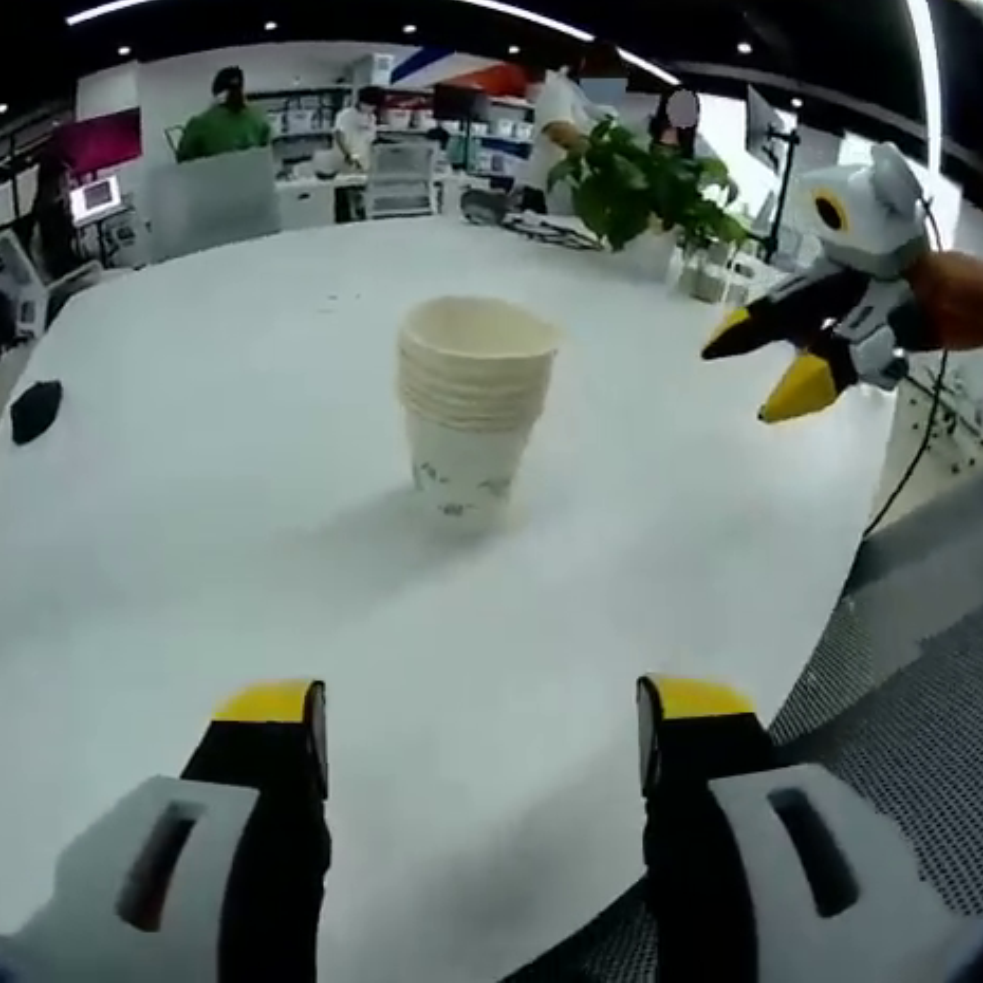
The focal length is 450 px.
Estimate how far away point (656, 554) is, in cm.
26.4
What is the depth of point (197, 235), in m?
1.058
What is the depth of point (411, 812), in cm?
14.5
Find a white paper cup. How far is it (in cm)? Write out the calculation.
Position in the image: (466, 470)
Edge pixels: (413, 467), (515, 480)
Span in the image = √((515 - 413)² + (480 - 467)²) = 103 px
Physical span ≈ 5.7 cm
Distance from the camera = focal length × physical span / span in the image = 450 × 5.7 / 103 = 24.9 cm
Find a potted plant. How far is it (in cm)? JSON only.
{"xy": [645, 199], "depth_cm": 65.3}
